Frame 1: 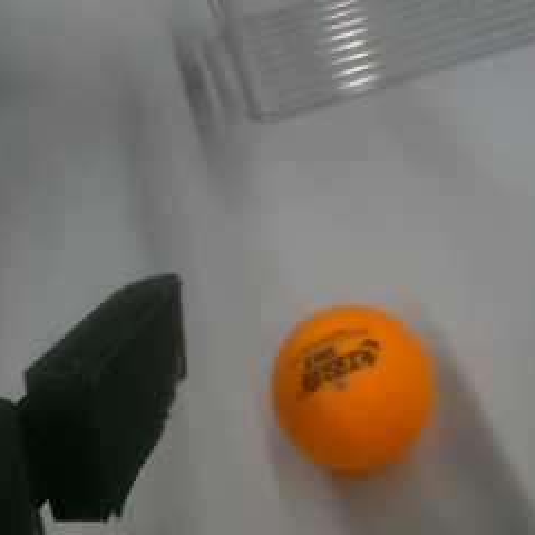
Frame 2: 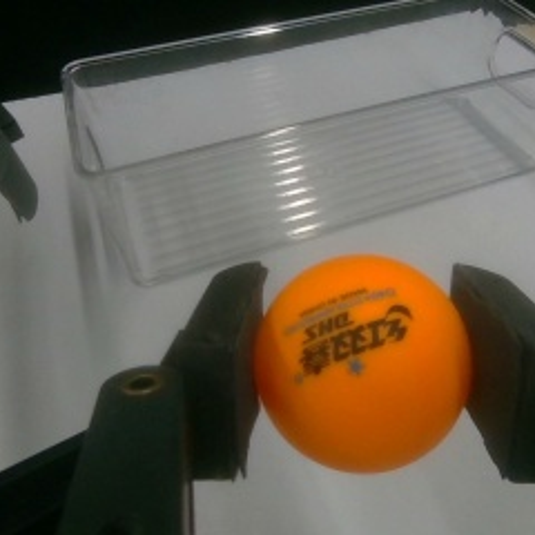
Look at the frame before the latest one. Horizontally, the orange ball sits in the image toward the right.
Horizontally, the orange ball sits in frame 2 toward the right.
